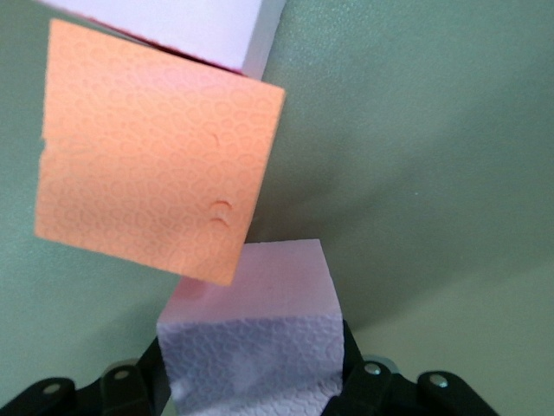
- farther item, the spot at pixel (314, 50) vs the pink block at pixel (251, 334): spot at pixel (314, 50)
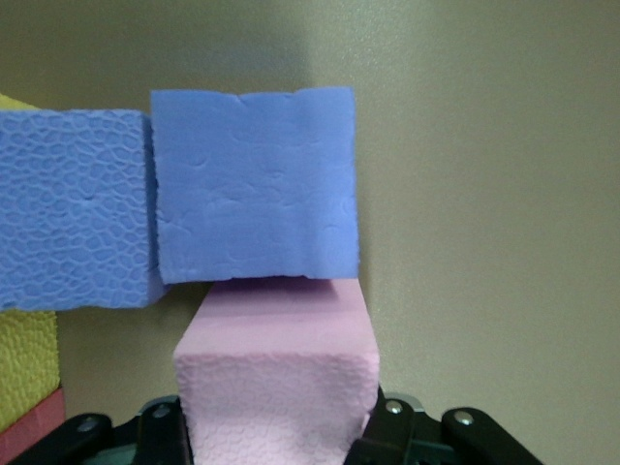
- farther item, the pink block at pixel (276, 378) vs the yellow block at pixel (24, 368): yellow block
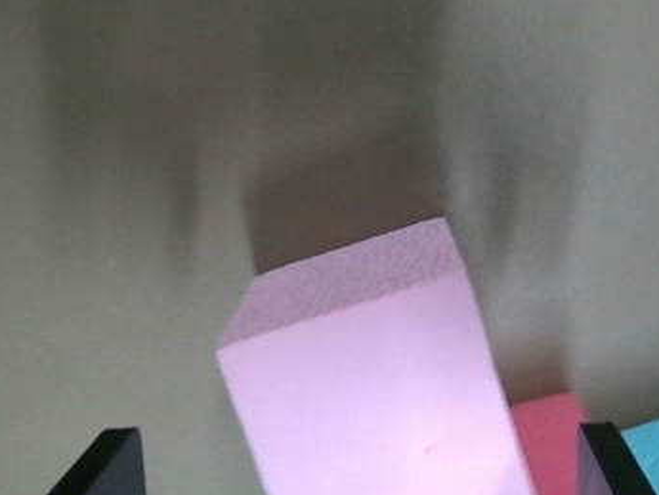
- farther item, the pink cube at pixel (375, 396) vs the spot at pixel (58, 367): spot at pixel (58, 367)
